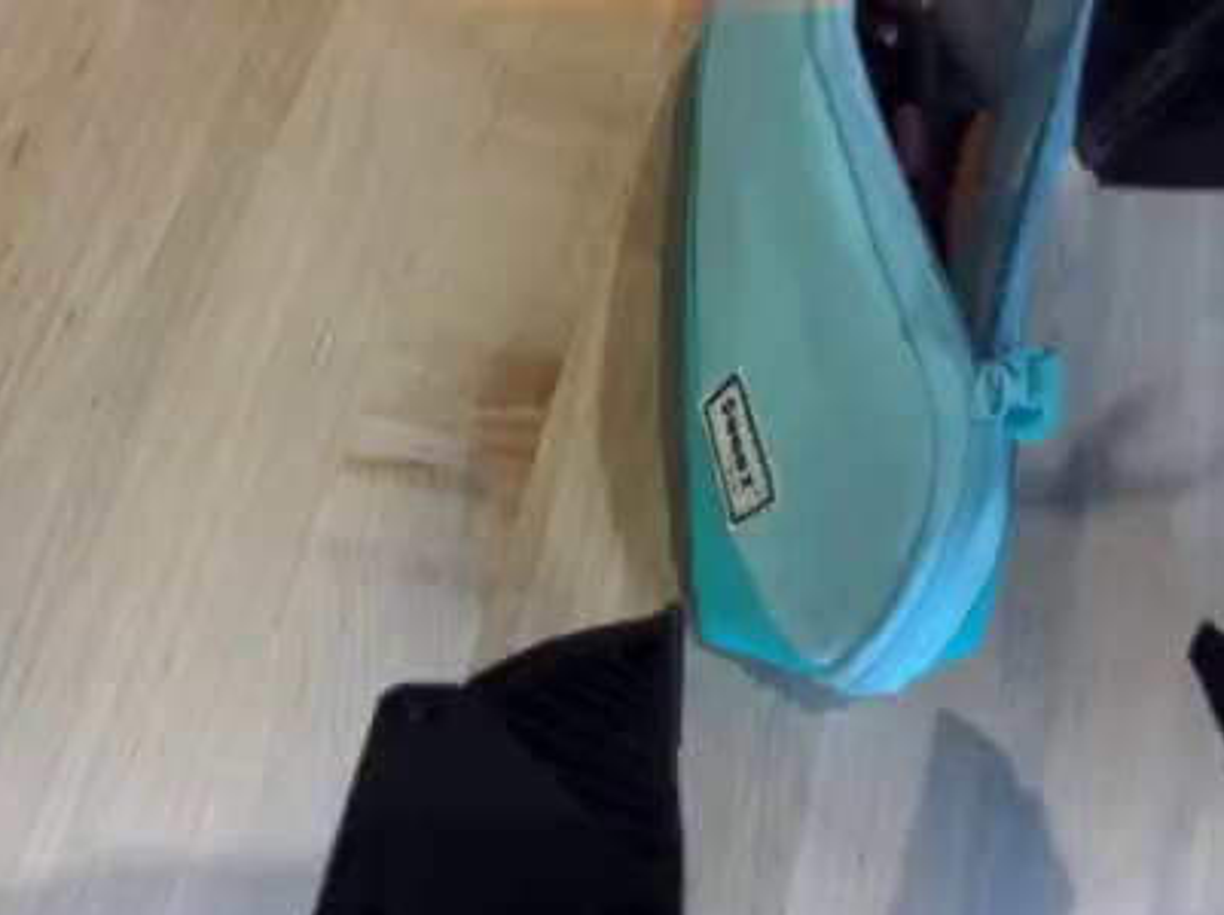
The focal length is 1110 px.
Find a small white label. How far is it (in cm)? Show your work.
Pixel: (746, 477)
Edges: (721, 386), (756, 513)
Size in pixels = sqrt((756 - 721)^2 + (513 - 386)^2) = 132 px
Actual size ≈ 3.3 cm
Depth = focal length * actual size / size in pixels = 1110 * 3.3 / 132 = 27.8 cm
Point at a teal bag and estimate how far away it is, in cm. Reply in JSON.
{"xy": [828, 562], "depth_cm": 24.7}
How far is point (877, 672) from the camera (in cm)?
24.9
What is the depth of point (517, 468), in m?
0.293
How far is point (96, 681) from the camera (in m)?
0.252
